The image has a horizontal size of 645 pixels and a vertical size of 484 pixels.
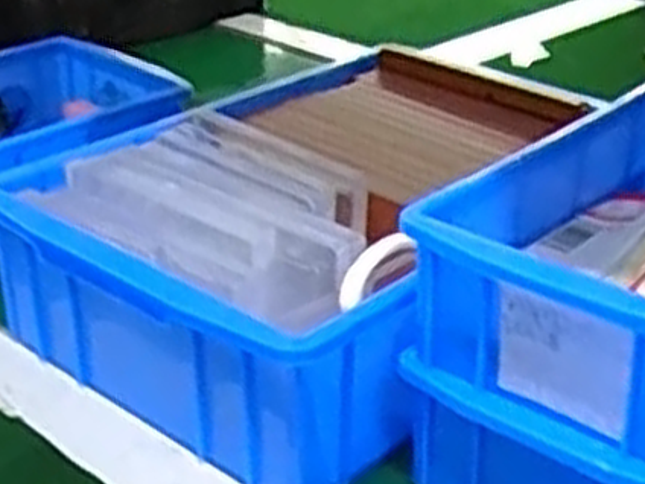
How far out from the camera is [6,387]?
1.736 feet

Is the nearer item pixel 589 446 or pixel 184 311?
pixel 589 446

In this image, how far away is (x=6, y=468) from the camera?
47.0cm

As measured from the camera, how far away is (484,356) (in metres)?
0.405

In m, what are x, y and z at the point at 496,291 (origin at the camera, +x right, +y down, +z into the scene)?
(0.059, 0.017, 0.390)

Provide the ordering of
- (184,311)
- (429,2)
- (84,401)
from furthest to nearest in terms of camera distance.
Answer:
1. (429,2)
2. (84,401)
3. (184,311)

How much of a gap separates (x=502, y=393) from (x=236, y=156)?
204 millimetres

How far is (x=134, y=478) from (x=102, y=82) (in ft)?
1.177

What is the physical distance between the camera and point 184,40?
40.44 inches

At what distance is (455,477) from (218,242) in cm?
13.8

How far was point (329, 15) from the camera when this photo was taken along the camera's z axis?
111.6 centimetres

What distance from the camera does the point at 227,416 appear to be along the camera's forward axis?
46.1 centimetres

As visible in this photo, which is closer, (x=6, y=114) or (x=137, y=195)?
(x=137, y=195)

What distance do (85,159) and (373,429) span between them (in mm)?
194

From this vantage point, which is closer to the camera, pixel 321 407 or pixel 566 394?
pixel 566 394

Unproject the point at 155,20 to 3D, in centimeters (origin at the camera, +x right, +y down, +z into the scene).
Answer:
(-14.4, -19.1, 101.6)

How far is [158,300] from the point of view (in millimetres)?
434

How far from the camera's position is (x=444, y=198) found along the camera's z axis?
0.418m

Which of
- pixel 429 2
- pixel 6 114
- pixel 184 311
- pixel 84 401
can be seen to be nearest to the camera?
pixel 184 311

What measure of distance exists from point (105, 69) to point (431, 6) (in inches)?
17.99

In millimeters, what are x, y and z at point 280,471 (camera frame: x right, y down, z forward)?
(-16, 88, 446)

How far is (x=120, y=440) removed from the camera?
490 mm

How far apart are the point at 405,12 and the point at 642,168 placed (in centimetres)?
62.2
